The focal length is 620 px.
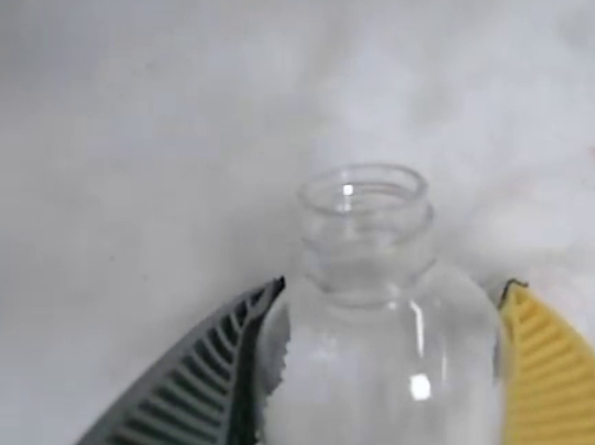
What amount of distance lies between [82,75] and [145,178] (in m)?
0.03

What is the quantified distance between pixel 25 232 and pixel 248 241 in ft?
0.16

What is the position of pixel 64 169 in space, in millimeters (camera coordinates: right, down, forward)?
(-50, -12, 141)

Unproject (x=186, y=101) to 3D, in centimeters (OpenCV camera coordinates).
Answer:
(-2.3, -2.5, 13.3)

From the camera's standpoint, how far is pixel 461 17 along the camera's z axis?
0.12m

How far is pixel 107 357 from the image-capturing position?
0.500 ft

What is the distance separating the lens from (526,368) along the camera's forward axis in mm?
125

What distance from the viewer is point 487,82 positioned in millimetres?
123

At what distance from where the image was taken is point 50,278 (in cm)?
14.9

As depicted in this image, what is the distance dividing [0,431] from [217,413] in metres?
0.07

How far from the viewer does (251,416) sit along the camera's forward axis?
0.13 m

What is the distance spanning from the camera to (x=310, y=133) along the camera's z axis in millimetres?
131

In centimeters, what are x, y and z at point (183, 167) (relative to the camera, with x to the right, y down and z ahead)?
(-2.4, -1.2, 13.7)

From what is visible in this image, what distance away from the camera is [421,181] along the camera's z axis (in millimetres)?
130

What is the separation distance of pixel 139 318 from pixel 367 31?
8.3 centimetres

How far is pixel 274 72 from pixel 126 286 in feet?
0.20

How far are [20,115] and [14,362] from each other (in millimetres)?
59

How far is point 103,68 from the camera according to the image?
0.438 ft
